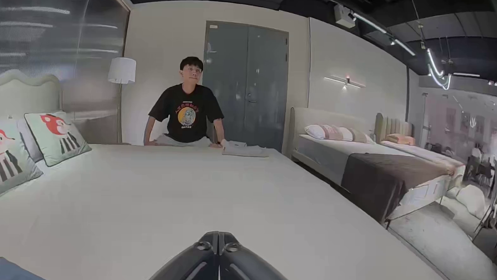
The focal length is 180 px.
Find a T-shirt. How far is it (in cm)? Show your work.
Location: (188, 112)
Edge pixels: (168, 130), (209, 89)
Size in pixels = √((209 − 168)² + (130 − 89)²) = 58 px
Physical size ≈ 52.0 cm
Distance from the camera = focal length × physical size / size in pixels = 180 × 52.0 / 58 = 161.4 cm
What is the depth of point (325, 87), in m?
2.88
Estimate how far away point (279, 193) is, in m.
0.66
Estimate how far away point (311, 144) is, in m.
2.37
